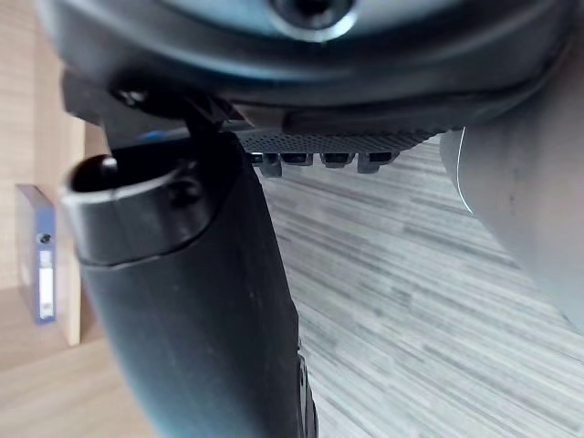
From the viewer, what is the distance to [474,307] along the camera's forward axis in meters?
0.528

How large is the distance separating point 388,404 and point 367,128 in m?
0.780

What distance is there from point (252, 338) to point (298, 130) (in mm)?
48

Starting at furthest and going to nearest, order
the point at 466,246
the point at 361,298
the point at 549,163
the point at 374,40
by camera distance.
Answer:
1. the point at 361,298
2. the point at 466,246
3. the point at 549,163
4. the point at 374,40

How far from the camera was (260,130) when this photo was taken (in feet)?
0.239

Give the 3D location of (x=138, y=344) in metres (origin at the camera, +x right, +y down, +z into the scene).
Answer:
(-0.030, 0.023, 0.051)

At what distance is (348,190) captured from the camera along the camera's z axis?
0.667 m

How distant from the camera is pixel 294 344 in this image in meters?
0.079

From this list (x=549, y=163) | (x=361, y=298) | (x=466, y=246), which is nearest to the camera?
(x=549, y=163)

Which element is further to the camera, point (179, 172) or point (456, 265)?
point (456, 265)

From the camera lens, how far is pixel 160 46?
40 millimetres

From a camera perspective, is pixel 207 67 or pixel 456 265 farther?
pixel 456 265

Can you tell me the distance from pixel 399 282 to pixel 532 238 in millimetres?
567

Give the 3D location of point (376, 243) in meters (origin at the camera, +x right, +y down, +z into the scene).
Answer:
(0.180, 0.049, 0.637)

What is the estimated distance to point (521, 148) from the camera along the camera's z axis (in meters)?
0.086

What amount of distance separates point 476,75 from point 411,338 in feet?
2.189

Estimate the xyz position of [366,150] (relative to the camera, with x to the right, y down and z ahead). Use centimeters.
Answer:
(2.2, -2.3, 8.9)

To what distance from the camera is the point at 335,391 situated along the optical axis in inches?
29.76

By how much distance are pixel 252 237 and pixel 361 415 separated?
83.4cm

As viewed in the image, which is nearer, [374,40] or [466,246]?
[374,40]

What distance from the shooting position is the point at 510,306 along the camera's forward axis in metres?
0.494

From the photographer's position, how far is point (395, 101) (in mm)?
52

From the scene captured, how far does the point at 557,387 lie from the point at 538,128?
617 mm
